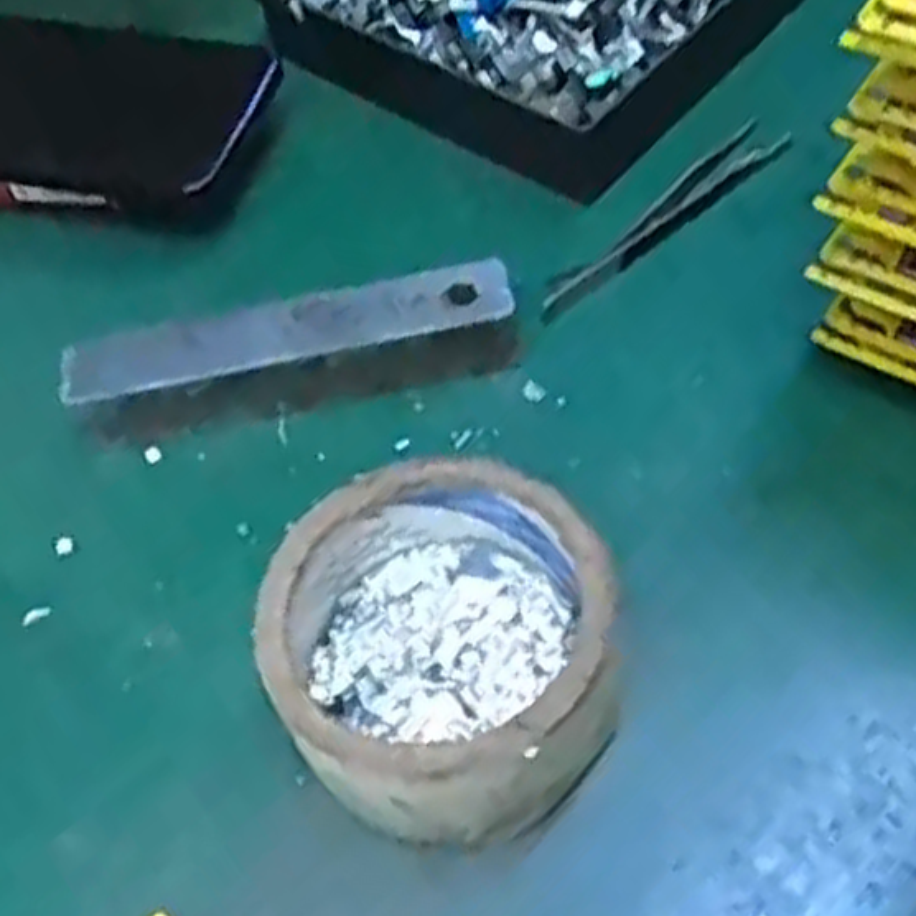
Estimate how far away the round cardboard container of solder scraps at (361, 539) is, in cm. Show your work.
Edges: (443, 456), (443, 844)
Actual span: about 9.8 cm
Span in pixels = 844 - 456 = 388 px
Focal length: about 1280 px
Depth = focal length * actual span / span in pixels = 1280 * 9.8 / 388 = 32.3 cm
